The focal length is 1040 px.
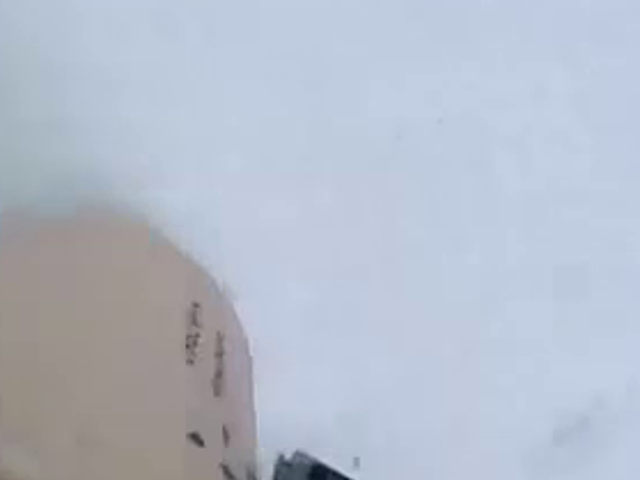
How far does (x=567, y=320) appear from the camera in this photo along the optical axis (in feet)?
0.579

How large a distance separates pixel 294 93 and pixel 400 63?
0.055 ft

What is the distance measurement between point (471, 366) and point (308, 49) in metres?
0.059

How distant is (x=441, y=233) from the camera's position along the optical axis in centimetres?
17.1

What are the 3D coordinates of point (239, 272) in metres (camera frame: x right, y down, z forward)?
(-0.013, 0.005, 0.168)

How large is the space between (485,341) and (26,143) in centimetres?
8.1

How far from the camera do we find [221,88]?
0.161 meters

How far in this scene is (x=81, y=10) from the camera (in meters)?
0.155

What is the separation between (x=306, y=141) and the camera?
0.539 ft

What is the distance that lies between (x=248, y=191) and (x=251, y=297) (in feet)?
0.057

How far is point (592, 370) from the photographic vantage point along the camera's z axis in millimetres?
179

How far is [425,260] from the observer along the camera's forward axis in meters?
0.172

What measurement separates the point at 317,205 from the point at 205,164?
0.019m

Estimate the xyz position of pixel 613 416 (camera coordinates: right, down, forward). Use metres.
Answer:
(0.050, 0.030, 0.181)

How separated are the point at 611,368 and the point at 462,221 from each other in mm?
37

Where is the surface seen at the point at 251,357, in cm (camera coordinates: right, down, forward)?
(-1.1, 1.9, 16.8)

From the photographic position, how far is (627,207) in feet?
0.568

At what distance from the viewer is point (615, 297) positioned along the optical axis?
17.6cm
